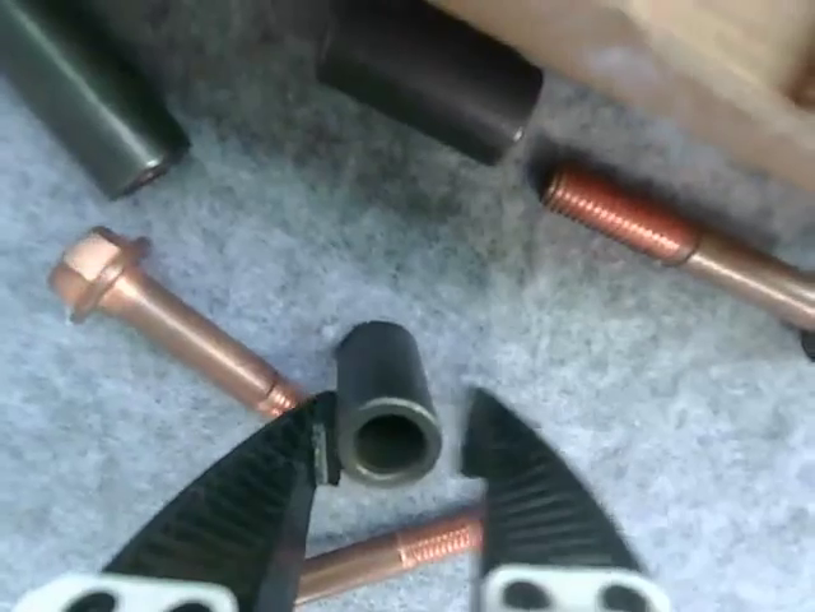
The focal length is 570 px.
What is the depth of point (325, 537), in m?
0.15
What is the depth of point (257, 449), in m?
0.10
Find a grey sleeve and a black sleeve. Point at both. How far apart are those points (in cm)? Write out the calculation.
Grey sleeve: at (89, 94), depth: about 10.0 cm
Black sleeve: at (434, 70), depth: about 9.7 cm
Gap in the image plane: about 6.0 cm
Depth gap = 10.0 - 9.7 = 0.3 cm
Total distance = sqrt(gap in the image plane^2 + depth gap^2) = sqrt(6.0^2 + 0.3^2) = 6.0 cm
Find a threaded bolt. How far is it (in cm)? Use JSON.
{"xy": [662, 237], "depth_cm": 10.9}
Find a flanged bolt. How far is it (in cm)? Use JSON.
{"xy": [167, 318], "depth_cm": 12.1}
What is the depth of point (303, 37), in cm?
10.9
